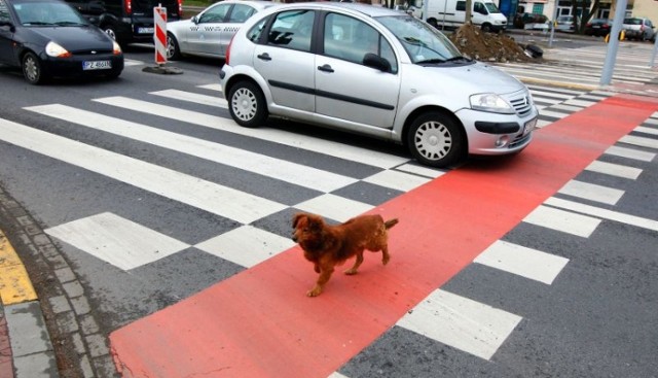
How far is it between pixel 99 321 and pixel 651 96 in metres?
14.7

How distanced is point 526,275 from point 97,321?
3.07m

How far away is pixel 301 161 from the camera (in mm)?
7219

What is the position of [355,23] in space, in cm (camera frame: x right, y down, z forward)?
(33, -211, 755)

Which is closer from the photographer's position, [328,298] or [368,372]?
[368,372]

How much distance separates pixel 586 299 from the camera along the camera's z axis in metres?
4.19

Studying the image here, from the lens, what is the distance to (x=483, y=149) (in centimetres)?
688

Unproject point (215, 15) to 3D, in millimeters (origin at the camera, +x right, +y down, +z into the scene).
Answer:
(-2853, -4338, 14898)

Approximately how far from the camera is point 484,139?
22.3ft

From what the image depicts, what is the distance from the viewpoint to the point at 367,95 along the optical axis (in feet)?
24.0

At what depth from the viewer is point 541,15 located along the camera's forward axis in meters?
49.4

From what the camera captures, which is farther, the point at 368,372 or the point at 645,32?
the point at 645,32

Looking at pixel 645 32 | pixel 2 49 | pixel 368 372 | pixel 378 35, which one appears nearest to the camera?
pixel 368 372

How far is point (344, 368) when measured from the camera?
3.36 metres

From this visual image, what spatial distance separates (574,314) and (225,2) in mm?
12853

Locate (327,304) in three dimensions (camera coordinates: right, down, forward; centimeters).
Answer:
(-1, 78, 401)

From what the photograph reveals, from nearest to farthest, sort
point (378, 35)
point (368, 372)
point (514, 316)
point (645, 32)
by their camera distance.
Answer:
point (368, 372) < point (514, 316) < point (378, 35) < point (645, 32)

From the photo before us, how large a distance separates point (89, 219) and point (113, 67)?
286 inches

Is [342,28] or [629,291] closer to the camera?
[629,291]

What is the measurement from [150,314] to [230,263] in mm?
842

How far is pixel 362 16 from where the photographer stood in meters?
7.50

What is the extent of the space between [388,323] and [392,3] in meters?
40.0

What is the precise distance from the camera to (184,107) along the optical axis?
10.0m
